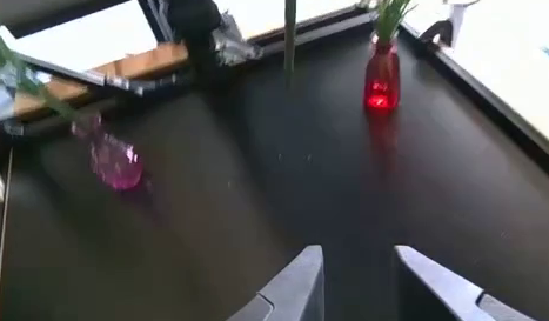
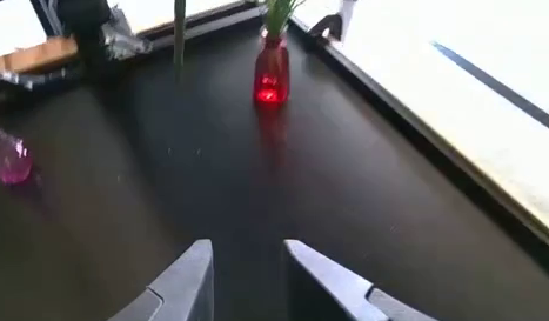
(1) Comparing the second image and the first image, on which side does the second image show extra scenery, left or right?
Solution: Right.
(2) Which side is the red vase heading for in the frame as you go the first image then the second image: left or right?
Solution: Left.
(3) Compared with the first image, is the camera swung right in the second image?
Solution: Yes.
